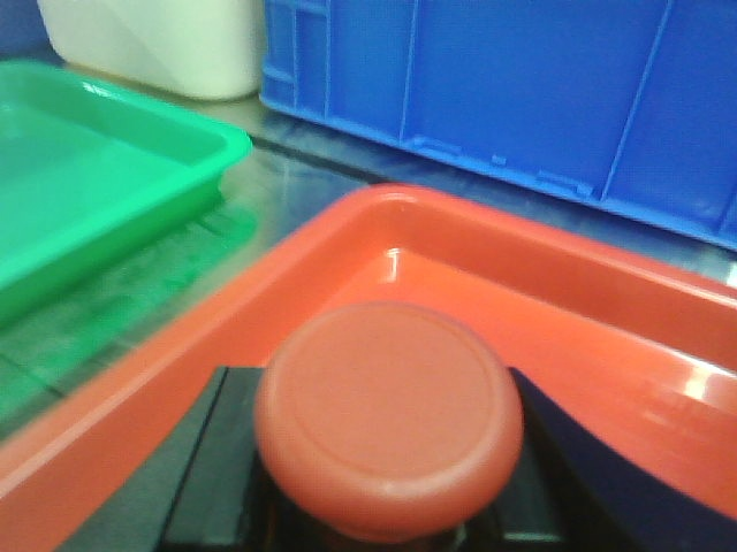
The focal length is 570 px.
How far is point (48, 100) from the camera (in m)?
0.424
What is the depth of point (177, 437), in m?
0.089
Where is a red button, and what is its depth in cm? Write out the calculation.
Position in the image: (389, 411)
Edges: (276, 354), (500, 488)
Size in the image = sqrt((500 - 276)^2 + (488 - 354)^2) = 261 px
True size: about 3.7 cm
Distance = focal length * true size / size in the image = 570 * 3.7 / 261 = 8.1 cm
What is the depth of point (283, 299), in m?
0.245
